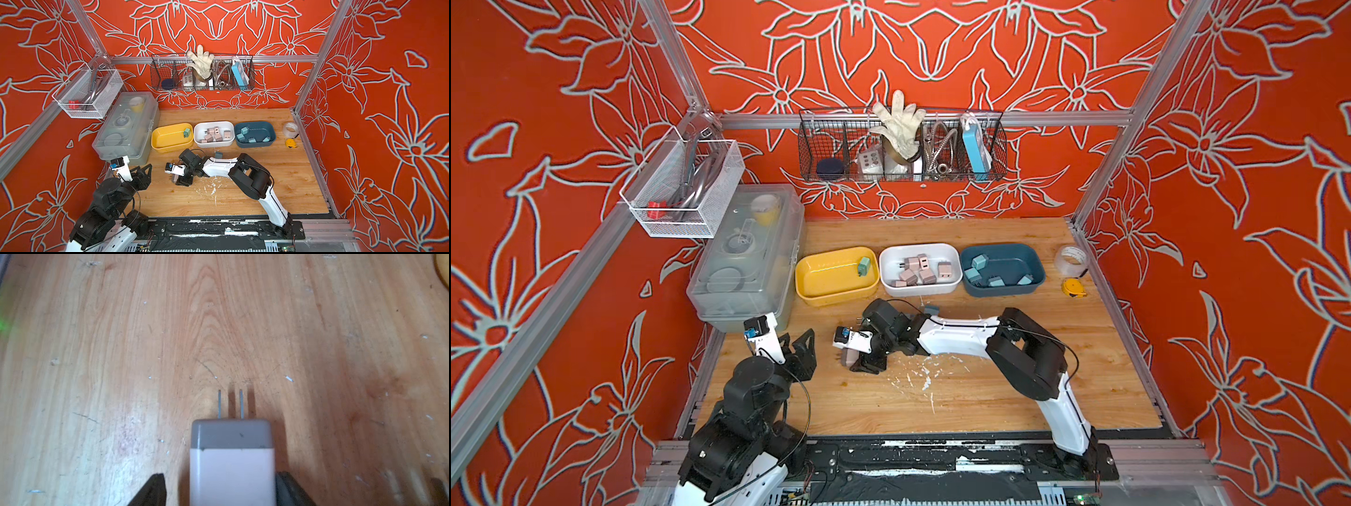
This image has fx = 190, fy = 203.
the pink plug near column 231, row 492 sideways correction ... right: 0.2 in
